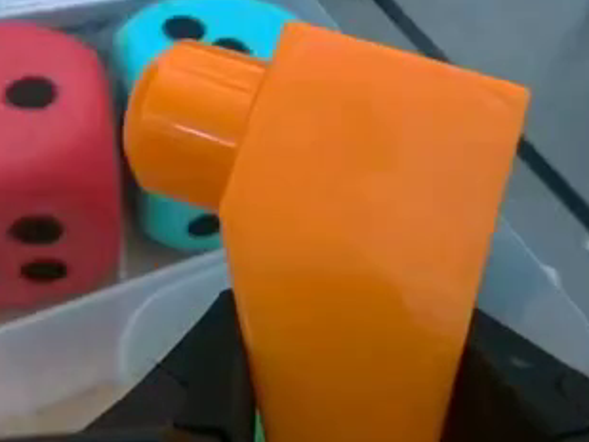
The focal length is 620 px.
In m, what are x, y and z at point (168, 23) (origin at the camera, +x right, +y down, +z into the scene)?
(-0.047, -0.074, 0.230)

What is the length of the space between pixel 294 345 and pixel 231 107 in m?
0.035

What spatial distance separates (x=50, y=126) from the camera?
195 millimetres

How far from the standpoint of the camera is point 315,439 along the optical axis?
90 mm

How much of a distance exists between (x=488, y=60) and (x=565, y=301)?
1703 mm

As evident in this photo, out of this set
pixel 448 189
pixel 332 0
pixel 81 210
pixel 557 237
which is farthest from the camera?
pixel 332 0

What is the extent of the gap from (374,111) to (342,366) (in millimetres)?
36

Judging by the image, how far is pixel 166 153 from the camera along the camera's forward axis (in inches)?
3.65

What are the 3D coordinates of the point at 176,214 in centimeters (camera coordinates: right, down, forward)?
(-4.5, -0.3, 23.5)

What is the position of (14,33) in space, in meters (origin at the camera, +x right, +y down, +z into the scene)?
(-0.099, -0.066, 0.214)

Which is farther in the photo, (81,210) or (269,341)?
(81,210)

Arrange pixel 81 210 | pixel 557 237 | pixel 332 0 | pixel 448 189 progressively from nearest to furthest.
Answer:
pixel 448 189
pixel 81 210
pixel 557 237
pixel 332 0

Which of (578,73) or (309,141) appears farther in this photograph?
(578,73)

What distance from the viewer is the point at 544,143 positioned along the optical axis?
1611 mm

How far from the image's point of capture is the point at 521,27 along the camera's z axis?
1.897 meters

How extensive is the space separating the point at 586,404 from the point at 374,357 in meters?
0.028

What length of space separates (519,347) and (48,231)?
16.6cm

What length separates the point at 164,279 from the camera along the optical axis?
176mm

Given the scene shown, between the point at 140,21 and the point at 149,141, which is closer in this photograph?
the point at 149,141

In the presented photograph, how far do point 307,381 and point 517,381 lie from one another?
29 mm

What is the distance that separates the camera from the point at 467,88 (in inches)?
3.28

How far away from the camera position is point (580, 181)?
155.5cm

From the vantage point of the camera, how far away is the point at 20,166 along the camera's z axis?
187 millimetres
